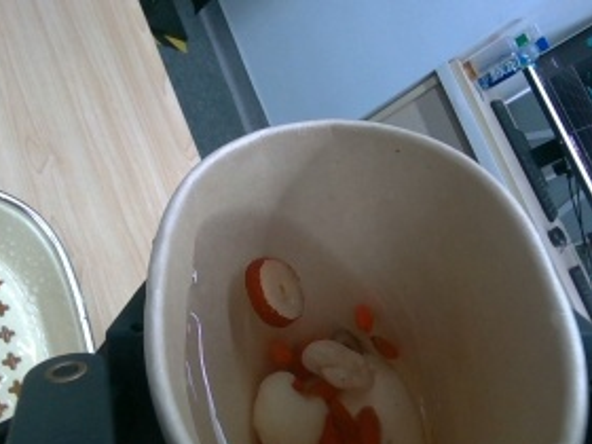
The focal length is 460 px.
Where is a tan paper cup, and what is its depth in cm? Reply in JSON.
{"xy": [347, 197], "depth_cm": 11.2}
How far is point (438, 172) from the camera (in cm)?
9.5
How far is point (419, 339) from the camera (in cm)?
11.7
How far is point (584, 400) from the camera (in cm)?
6.6
